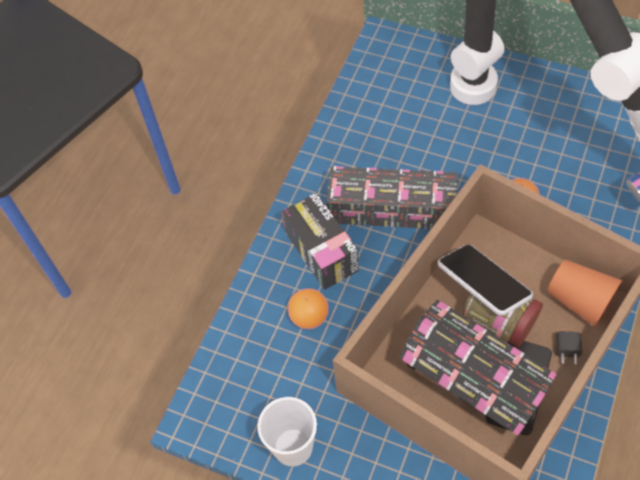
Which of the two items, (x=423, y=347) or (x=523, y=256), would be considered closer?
(x=423, y=347)

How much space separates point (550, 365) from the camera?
4.371ft

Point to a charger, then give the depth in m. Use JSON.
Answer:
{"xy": [568, 345], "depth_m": 1.319}

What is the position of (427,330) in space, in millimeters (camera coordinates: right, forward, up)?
(147, 1214, -124)

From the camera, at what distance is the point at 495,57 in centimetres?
153.0

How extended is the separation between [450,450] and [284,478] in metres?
0.243

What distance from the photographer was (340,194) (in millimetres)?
1440

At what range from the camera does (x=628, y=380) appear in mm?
1949

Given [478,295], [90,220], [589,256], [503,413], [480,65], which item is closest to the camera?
[503,413]

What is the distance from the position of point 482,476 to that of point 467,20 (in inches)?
28.82

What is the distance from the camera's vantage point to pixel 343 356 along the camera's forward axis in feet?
4.048

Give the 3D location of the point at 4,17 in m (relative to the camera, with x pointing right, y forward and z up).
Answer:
(-0.712, 1.998, 0.502)

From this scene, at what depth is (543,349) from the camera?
52.65 inches

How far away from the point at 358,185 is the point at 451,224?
173mm

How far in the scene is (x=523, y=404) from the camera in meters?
1.182

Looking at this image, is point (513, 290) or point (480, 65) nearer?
point (513, 290)

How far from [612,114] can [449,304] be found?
0.485 metres

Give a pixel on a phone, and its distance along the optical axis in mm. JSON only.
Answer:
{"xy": [485, 279], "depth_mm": 1305}

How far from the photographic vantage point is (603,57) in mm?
1181
